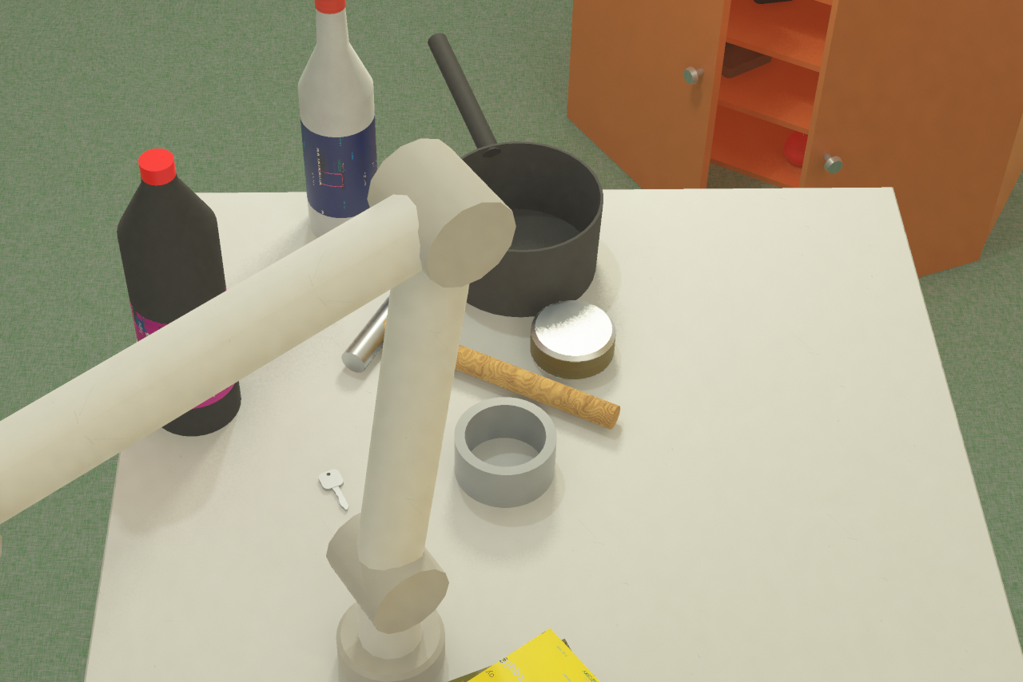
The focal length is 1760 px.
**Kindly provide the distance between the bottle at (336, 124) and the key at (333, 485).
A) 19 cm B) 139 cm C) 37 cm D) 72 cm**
C) 37 cm

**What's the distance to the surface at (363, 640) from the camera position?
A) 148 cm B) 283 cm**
A) 148 cm

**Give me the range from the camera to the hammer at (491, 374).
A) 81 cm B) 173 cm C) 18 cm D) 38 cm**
B) 173 cm

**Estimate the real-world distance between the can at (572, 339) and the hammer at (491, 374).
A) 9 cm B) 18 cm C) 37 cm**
A) 9 cm

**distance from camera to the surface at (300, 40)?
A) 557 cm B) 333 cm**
B) 333 cm

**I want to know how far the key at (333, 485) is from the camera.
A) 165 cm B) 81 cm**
A) 165 cm

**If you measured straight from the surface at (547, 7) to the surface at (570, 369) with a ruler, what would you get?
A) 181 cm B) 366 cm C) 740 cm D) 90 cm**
A) 181 cm

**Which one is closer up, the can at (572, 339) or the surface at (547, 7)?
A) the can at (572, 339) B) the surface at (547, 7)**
A) the can at (572, 339)

